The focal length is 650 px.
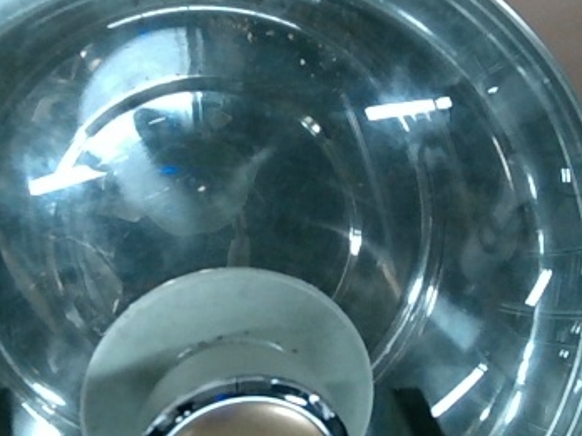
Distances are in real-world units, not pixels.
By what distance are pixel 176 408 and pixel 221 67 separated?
118mm

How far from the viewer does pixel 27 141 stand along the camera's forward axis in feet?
0.658

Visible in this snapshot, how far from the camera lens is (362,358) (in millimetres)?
161

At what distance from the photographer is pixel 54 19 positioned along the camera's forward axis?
16.7cm

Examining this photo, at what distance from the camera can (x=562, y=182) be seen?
0.200 meters

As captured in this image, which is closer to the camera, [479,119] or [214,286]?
[214,286]

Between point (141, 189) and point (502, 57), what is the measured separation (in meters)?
0.125

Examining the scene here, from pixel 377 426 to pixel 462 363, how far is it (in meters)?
0.051

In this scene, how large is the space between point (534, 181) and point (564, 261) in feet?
0.090

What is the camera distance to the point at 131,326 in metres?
0.145

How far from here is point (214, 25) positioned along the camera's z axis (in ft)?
0.640

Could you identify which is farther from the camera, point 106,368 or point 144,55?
point 144,55

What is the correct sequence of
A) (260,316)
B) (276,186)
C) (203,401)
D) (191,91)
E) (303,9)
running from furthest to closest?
(276,186) → (191,91) → (303,9) → (260,316) → (203,401)

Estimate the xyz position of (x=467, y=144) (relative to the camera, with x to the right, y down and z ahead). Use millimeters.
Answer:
(56, -24, 210)

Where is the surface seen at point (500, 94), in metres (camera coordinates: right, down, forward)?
(0.062, -0.037, 0.194)

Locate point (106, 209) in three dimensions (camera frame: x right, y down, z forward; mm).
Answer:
(-65, -3, 224)

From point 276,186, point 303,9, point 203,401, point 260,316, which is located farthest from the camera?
point 276,186

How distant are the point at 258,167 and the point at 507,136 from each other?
0.276 feet

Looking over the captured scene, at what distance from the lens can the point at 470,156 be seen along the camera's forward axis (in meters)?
0.211

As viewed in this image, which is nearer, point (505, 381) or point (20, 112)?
point (20, 112)

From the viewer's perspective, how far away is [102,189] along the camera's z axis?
0.222 metres

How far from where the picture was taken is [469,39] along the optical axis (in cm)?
18.6
